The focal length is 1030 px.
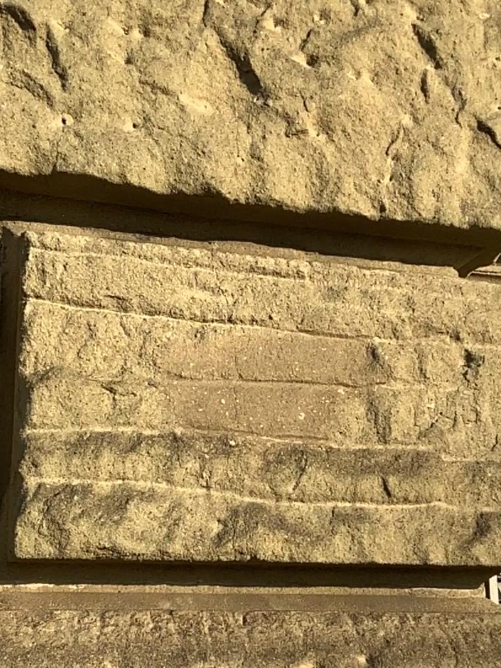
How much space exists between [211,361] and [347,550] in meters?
0.31

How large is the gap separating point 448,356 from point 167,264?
43 cm

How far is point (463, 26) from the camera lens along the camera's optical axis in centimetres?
167

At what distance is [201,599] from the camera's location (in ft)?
4.36

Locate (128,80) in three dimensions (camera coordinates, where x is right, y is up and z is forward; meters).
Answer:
(-0.17, 0.35, 1.45)

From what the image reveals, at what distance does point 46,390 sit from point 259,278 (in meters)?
0.35

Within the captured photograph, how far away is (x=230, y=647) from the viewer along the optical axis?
1.26m

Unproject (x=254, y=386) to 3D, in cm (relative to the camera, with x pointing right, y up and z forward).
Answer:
(1, -7, 140)

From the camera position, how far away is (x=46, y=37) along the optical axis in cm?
143

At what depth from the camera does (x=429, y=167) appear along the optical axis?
5.16 feet

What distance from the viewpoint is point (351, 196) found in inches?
60.0

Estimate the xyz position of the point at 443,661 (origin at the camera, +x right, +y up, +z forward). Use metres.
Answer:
(0.25, -0.43, 1.33)

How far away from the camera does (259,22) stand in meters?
1.54

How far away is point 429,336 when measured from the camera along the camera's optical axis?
59.6 inches

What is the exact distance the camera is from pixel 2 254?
1.34 metres
